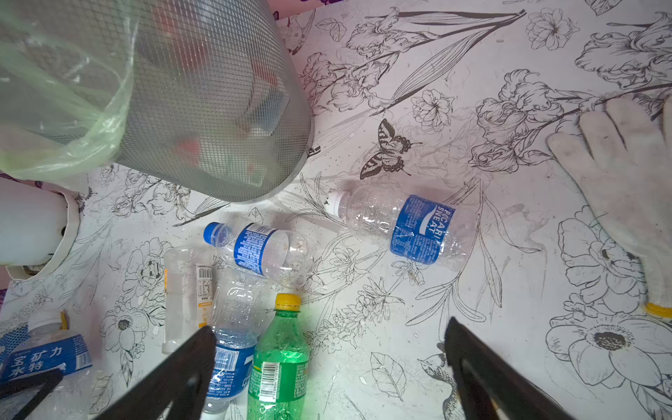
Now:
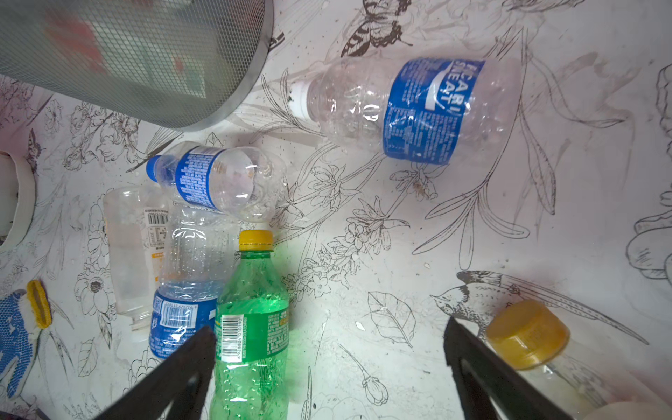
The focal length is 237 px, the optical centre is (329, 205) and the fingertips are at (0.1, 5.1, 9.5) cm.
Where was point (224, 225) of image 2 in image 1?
[261, 285]
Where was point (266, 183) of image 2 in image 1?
[303, 260]
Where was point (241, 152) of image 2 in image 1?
[287, 235]
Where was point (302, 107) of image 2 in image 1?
[335, 209]
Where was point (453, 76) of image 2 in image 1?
[436, 218]
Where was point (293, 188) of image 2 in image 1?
[317, 261]
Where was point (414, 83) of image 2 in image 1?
[413, 217]
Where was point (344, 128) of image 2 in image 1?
[364, 230]
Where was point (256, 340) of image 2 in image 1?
[287, 385]
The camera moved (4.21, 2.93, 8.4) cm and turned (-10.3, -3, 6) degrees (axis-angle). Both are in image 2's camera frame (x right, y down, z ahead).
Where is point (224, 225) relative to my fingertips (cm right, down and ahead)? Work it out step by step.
In image 1: (261, 285)
Lens distortion: small
With the camera's turn undone = (261, 285) rotated by (10.3, 3, -6) degrees = (283, 245)
Parallax in x = 283 - 224 = 59 px
Pixels from centre = 283 - 329 = -46 px
Depth = (focal length × move right - pixels from centre × move ahead) / parallax = (237 × 4.21 - (-46) × 8.4) / 59 = (997.77 - (-386.4)) / 59 = 1384.17 / 59 = 23.5 cm
Right of the camera ≈ -10.5 cm
Down from the camera ≈ 1.8 cm
Offset = (right, down, depth) - fingertips = (-10.5, 1.8, 23.5) - (0.1, 5.1, 9.5) = (-10.6, -3.3, 14.0) cm
Between the fingers? no
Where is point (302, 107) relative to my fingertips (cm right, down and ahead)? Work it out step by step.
In image 1: (335, 209)
Lens distortion: small, but non-square pixels can throw off triangulation
Depth ≈ 20.0 cm
Right of the camera ≈ -2.3 cm
Down from the camera ≈ -7.8 cm
Offset = (right, down, depth) - fingertips = (-2.3, -7.8, 20.0) - (0.1, 5.1, 9.5) = (-2.4, -12.9, 10.5) cm
Between the fingers? no
